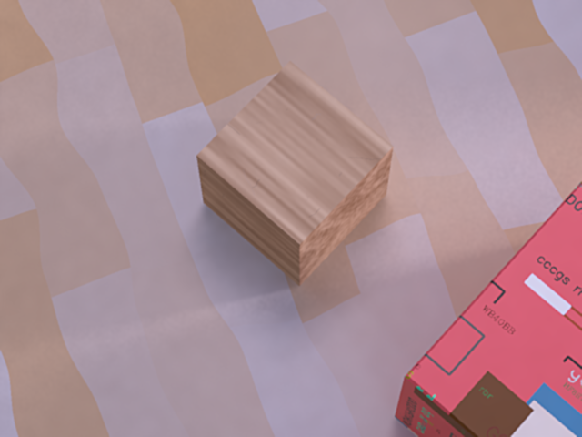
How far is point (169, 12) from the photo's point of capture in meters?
0.597

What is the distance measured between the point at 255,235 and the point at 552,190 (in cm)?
10.1

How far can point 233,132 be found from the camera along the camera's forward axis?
53.6 cm

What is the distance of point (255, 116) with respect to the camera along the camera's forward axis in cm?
53.8

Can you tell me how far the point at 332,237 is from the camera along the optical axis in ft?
1.815

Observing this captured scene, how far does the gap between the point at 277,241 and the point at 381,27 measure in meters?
0.097

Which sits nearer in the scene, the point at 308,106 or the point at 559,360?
the point at 559,360

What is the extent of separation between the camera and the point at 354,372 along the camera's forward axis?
0.555m

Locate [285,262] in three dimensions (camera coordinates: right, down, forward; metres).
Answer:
(-0.002, 0.014, 0.554)

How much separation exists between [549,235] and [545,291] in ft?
0.058

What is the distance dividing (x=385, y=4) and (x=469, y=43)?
3.2 cm

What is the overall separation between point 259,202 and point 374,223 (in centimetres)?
5.7

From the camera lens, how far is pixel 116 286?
1.852ft

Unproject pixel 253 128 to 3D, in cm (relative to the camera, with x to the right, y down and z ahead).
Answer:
(-1.2, -2.8, 53.6)

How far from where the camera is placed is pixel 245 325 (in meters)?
0.560

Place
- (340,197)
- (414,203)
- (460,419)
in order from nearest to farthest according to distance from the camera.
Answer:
(460,419), (340,197), (414,203)

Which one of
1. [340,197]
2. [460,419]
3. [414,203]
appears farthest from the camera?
[414,203]

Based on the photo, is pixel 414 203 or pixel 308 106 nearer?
pixel 308 106

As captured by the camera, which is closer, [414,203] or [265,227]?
[265,227]

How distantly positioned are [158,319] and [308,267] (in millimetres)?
52

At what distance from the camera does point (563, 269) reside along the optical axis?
510 mm

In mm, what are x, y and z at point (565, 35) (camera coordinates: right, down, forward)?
(94, -62, 594)

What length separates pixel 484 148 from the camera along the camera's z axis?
22.84 inches
